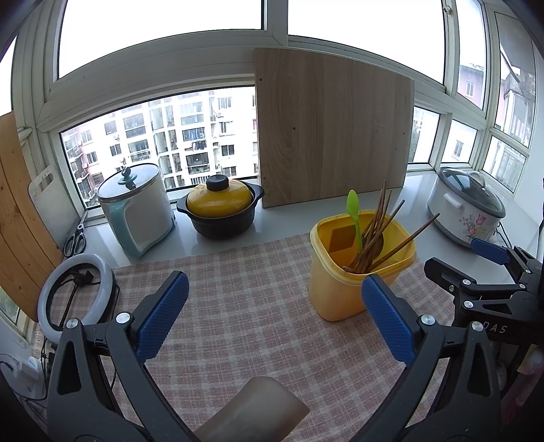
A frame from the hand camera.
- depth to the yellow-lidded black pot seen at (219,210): 16.2 inches
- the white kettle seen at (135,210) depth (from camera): 14.0 inches
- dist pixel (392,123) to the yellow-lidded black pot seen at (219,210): 23.2 inches
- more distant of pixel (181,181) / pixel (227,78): pixel (181,181)
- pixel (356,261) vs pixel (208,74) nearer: pixel (356,261)
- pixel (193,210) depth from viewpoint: 16.4 inches
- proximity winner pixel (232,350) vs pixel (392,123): pixel (232,350)
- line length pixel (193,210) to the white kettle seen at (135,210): 4.9 inches
